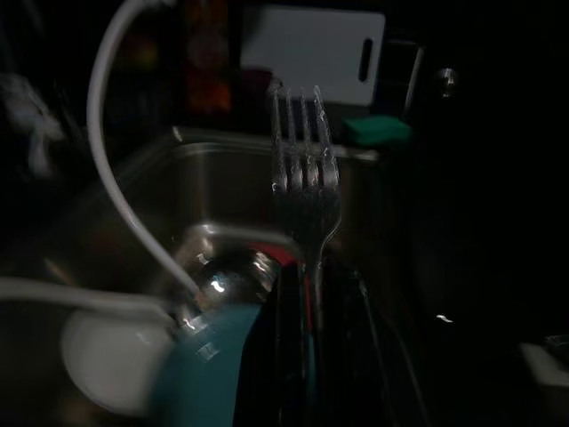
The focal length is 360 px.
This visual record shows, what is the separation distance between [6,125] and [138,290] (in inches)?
9.99

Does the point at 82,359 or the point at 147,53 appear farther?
the point at 147,53

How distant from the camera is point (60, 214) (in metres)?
0.390

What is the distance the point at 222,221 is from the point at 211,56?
0.975ft

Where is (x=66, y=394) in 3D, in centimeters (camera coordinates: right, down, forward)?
(-22.3, 18.4, 36.3)

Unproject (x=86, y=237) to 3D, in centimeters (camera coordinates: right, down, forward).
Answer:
(-22.9, 2.8, 41.1)

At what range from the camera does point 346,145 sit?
24.47 inches

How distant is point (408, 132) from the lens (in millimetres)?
632

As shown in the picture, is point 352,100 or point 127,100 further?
point 352,100

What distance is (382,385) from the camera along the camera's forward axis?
6.3 cm

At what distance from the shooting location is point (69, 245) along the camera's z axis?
0.389m

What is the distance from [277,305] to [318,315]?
0.033 feet

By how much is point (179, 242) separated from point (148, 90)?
0.254 metres

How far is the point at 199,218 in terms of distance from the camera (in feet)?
2.128

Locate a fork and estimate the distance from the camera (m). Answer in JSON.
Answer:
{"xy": [306, 181], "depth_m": 0.122}

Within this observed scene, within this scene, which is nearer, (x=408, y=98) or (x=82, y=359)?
(x=82, y=359)

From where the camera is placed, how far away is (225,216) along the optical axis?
66.8cm

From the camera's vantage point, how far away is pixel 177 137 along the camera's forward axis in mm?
620
